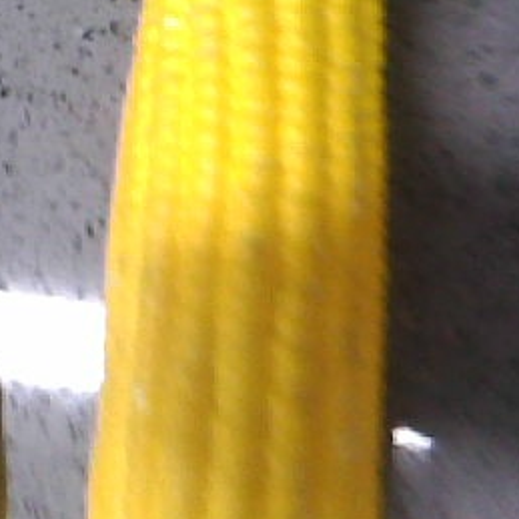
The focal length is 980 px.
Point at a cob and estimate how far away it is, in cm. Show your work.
Location: (237, 457)
Endpoints: (119, 154), (385, 166)
Size in pixels = √((385 - 119)² + (166 - 154)²) = 266 px
True size ≈ 4.5 cm
Depth = focal length × true size / size in pixels = 980 × 4.5 / 266 = 16.6 cm
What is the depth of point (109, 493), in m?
0.160
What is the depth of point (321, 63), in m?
0.160
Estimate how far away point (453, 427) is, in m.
0.191
